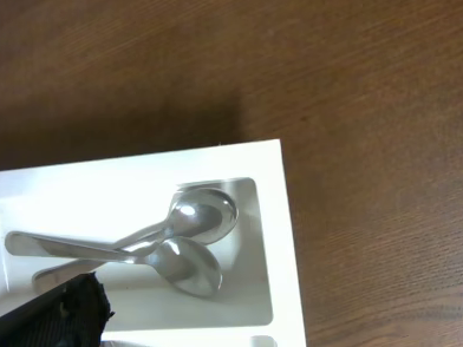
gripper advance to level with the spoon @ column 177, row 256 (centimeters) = 14.9
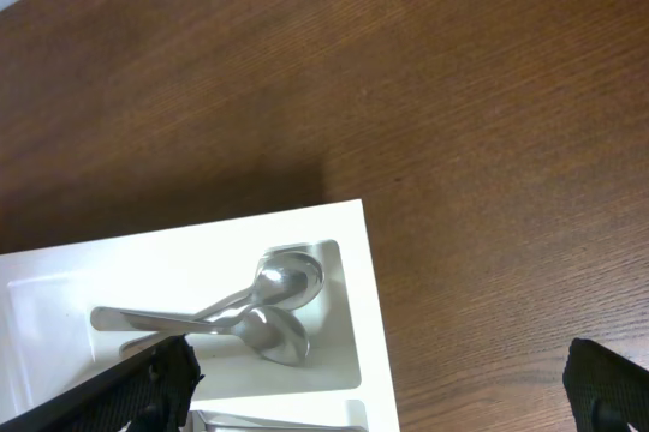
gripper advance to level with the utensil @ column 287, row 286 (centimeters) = 15.5
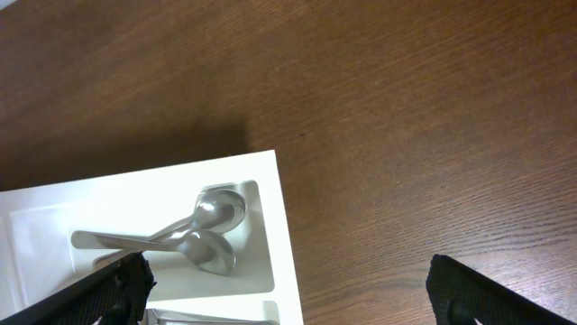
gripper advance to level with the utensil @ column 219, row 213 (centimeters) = 15.5
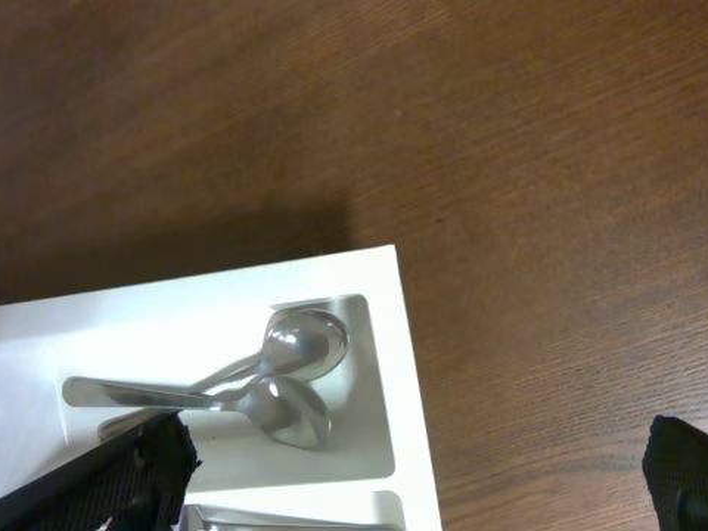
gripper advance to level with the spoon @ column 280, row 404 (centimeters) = 14.6
